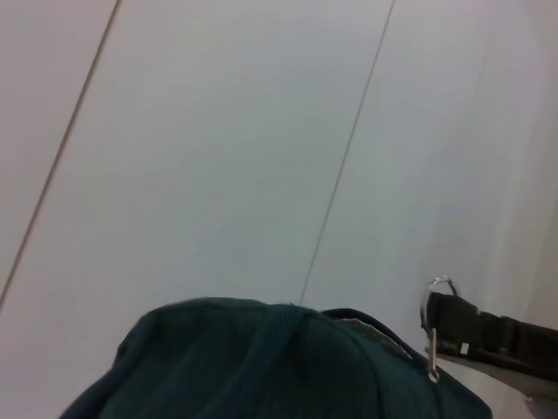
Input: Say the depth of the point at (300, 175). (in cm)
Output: 65.5 centimetres
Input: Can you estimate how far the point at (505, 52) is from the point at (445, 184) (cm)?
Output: 28.6 centimetres
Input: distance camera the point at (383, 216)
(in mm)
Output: 814 millimetres
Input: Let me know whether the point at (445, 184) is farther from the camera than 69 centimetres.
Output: Yes
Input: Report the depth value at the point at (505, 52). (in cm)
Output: 102.3 centimetres
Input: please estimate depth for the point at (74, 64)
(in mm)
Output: 431 millimetres
